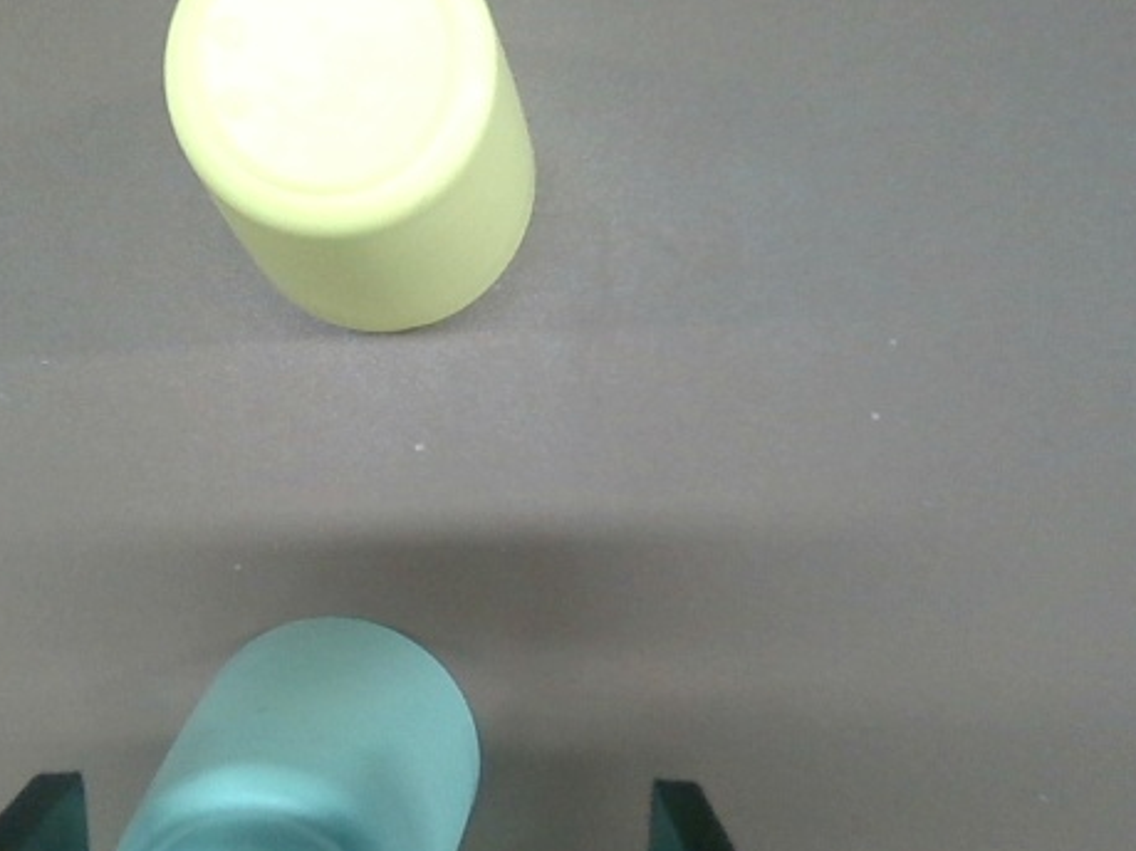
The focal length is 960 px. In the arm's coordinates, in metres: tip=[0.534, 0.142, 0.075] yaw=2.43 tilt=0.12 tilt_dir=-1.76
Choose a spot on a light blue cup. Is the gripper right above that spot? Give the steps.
Light blue cup: at (290, 842)
Spot straight below the gripper: (382, 793)
Error right in the picture ≈ -0.014 m
Error up in the picture ≈ -0.004 m
Picture right, in the arm's axes = (cos(yaw), sin(yaw)) = (cos(2.43), sin(2.43)) = (-0.757, 0.653)
Picture up, in the arm's axes = (-sin(yaw), cos(yaw)) = (-0.653, -0.757)
Move = error right · picture right + error up · picture up = -0.014 · (-0.757, 0.653) + (-0.004) · (-0.653, -0.757) = (0.013, -0.006) m
New position = tip + move = (0.534, 0.142) + (0.013, -0.006) = (0.547, 0.136) m
Length of the move = √(0.013² + (-0.006)²) = 0.014 m
Lined up (within 0.02 m)? 0.014 < 0.02, so yes
